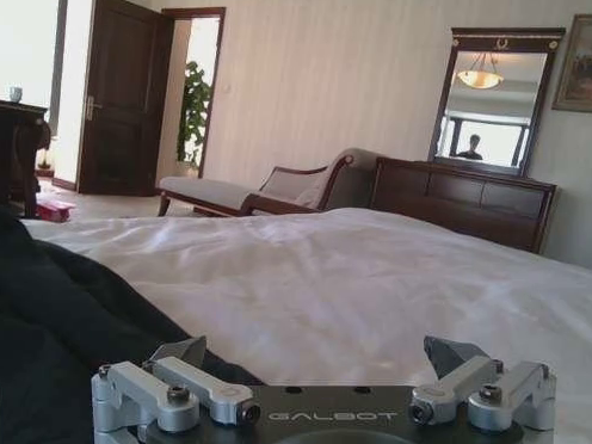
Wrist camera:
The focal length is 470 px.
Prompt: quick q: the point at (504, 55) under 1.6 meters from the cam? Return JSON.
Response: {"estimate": false}

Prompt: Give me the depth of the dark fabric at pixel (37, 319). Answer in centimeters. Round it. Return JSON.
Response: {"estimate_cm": 34}

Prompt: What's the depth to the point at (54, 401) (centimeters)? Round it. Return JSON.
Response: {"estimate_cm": 27}

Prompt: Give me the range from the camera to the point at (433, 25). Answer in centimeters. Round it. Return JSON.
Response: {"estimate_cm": 360}

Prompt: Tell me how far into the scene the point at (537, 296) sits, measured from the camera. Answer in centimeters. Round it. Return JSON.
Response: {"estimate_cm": 77}

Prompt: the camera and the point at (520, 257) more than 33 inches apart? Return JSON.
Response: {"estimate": true}

